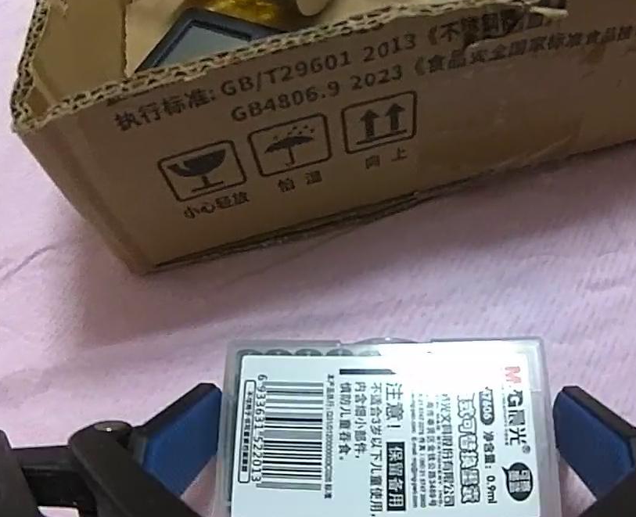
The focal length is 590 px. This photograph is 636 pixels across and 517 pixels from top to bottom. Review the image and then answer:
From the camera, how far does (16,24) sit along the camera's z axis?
27.1 centimetres

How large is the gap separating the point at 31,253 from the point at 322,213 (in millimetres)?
109

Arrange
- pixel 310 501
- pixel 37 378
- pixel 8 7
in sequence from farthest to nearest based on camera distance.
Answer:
pixel 8 7 → pixel 37 378 → pixel 310 501

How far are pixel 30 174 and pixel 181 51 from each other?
3.09 inches

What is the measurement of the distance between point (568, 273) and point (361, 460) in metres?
0.09

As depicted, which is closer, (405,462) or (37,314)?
(405,462)

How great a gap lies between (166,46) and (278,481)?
0.16 meters

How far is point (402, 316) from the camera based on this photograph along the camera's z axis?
0.17 meters

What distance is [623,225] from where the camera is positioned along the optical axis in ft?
0.57

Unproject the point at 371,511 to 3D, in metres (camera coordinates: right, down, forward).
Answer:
(0.012, 0.060, 0.130)

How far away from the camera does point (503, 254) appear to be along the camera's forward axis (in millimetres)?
175

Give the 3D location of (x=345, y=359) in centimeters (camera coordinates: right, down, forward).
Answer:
(0.7, 2.6, 14.9)

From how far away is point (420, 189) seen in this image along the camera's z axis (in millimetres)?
181

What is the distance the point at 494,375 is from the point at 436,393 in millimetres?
16

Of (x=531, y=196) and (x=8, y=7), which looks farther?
(x=8, y=7)

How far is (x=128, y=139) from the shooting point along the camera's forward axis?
13.1 centimetres

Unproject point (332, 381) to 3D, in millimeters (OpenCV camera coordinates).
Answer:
(3, 31, 147)

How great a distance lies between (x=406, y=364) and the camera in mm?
147

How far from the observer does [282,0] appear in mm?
194

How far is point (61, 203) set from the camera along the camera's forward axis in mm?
204

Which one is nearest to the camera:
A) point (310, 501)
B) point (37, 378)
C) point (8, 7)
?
point (310, 501)

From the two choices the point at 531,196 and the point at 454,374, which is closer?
the point at 454,374

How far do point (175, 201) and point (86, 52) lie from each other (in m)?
0.07
